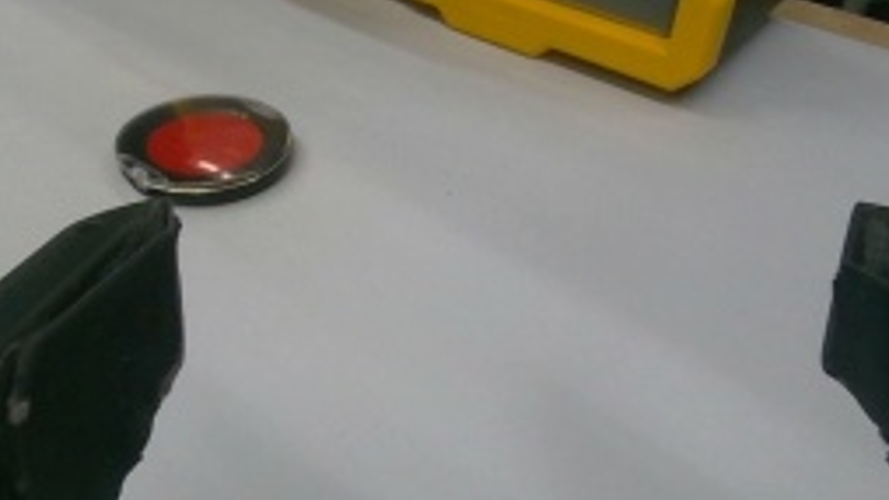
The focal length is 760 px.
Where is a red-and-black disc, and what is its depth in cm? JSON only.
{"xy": [208, 145], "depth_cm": 27.1}
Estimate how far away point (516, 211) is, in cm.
26.2
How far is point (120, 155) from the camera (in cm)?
26.3
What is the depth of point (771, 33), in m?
0.403
